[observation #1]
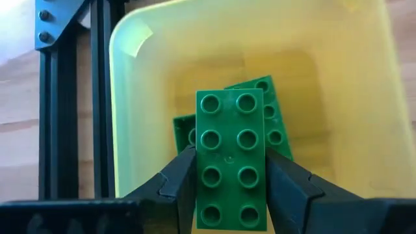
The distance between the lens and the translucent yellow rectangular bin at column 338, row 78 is 0.144 meters.
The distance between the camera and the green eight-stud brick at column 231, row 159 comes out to 0.092 meters.
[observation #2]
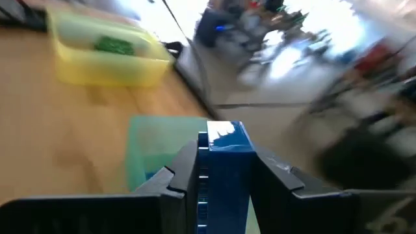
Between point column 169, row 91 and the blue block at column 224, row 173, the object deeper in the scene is point column 169, row 91.
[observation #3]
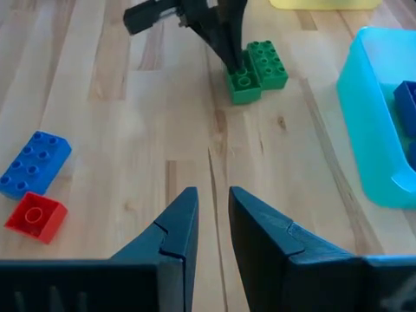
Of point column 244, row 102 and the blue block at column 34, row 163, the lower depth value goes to the blue block at column 34, row 163.
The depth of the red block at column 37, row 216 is 0.222 meters.
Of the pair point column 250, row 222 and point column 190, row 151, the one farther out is point column 190, row 151.
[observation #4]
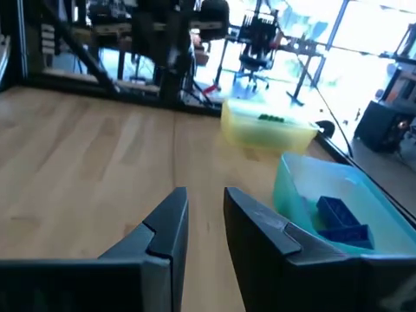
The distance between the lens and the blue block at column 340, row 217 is 0.389 meters.
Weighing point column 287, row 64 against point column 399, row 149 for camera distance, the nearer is point column 399, row 149.
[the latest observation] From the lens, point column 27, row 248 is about 0.259 meters away.
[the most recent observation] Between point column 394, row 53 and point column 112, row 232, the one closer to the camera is point column 112, row 232.
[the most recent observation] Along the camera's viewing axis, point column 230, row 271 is 0.296 meters out.
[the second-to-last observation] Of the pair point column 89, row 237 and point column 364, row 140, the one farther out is point column 364, row 140.
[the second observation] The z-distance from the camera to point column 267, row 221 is 0.076 meters.
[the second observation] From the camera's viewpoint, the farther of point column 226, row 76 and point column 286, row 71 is point column 286, row 71.
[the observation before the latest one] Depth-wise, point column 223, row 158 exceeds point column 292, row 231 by 0.212 meters.
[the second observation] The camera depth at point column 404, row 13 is 2.809 meters.
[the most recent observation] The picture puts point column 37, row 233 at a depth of 0.277 meters.
